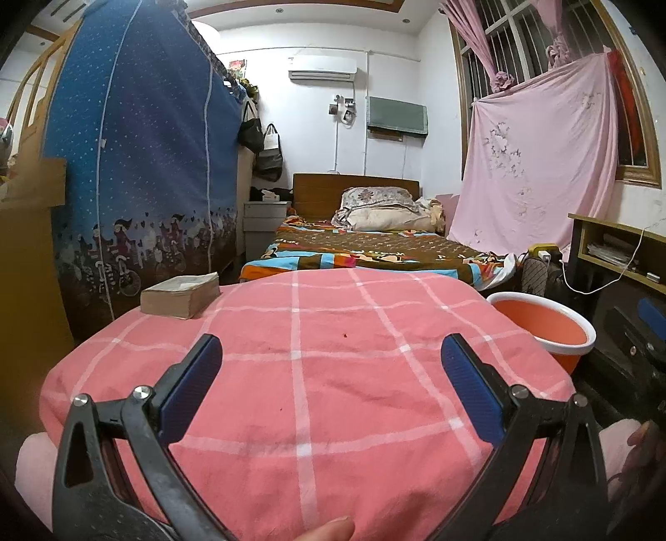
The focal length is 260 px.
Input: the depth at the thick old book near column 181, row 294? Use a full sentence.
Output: The distance between the camera and the thick old book near column 181, row 294 comes out to 11.6 inches.
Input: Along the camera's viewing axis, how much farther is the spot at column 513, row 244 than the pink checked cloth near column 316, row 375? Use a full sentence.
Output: The spot at column 513, row 244 is more remote from the camera than the pink checked cloth near column 316, row 375 by 42.4 inches.
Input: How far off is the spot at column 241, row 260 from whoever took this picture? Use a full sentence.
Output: The z-distance from the camera to the spot at column 241, row 260 is 86.6 inches.
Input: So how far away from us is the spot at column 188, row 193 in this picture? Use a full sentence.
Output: Looking through the camera, the spot at column 188, row 193 is about 41.0 inches away.
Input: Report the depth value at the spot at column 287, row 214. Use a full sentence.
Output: The spot at column 287, row 214 lies at roughly 94.1 inches from the camera.
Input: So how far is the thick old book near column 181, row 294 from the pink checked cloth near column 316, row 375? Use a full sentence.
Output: distance from the thick old book near column 181, row 294 to the pink checked cloth near column 316, row 375 is roughly 8.3 inches
